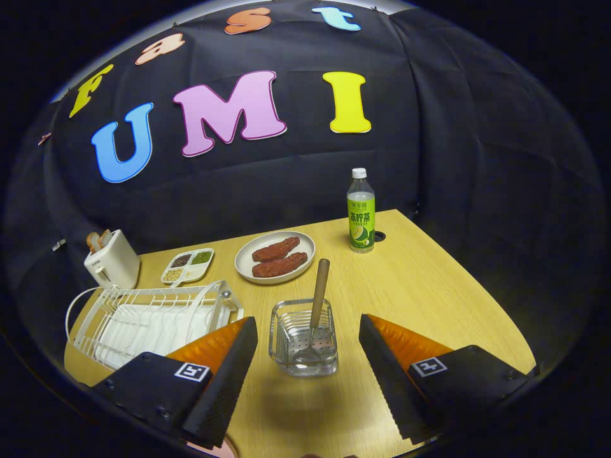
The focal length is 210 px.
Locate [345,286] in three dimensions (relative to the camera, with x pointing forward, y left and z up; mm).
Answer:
(379, -76, -126)

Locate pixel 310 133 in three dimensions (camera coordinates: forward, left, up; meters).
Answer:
(0.618, -0.015, 0.358)

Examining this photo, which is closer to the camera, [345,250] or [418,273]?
[418,273]

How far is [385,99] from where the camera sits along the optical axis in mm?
588

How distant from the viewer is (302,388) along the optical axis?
0.192 metres

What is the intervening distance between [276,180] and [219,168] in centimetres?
19.7

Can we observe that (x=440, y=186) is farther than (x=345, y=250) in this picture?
Yes

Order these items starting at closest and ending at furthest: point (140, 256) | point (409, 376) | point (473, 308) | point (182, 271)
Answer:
point (409, 376) → point (473, 308) → point (182, 271) → point (140, 256)

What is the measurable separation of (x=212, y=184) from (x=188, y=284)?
1.223ft

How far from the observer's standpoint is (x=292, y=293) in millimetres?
383

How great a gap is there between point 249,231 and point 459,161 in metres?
0.830

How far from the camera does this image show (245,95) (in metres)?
0.510

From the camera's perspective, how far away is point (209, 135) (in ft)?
1.808

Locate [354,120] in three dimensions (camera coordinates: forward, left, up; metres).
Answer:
(0.617, -0.168, 0.434)

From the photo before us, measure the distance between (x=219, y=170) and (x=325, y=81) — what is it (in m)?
0.499

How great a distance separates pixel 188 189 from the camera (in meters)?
0.615

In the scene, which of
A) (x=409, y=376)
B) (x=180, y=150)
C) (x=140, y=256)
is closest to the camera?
(x=409, y=376)

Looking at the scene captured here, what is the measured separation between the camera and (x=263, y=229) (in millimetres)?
738

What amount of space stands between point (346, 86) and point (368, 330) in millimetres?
782

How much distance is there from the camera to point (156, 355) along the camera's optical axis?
0.062 meters

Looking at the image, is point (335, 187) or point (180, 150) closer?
point (180, 150)

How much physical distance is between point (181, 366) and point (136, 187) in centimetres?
78.4

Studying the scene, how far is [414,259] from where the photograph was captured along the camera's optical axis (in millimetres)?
421
